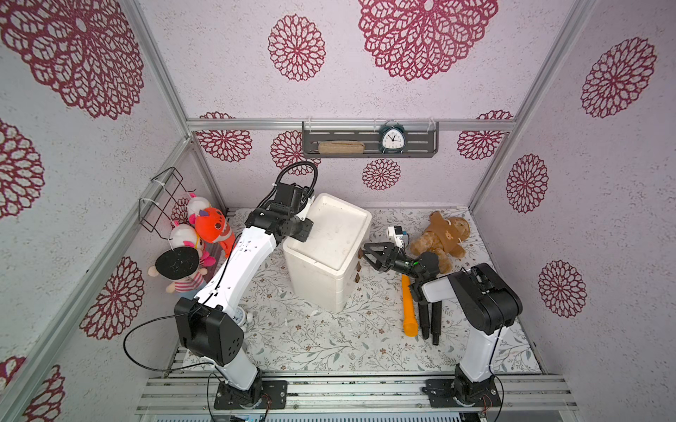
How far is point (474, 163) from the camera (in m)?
1.106
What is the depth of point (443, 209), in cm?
124.3
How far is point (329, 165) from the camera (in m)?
1.107
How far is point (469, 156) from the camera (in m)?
1.078
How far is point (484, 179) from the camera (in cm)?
113.7
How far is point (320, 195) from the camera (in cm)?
89.6
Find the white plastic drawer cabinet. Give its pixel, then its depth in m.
(323, 269), 0.734 m
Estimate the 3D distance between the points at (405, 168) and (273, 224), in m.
0.771
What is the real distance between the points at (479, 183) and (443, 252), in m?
0.424
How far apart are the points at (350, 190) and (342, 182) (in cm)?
5.9
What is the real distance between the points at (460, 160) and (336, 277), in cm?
75.4
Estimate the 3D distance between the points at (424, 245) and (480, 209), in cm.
46.8
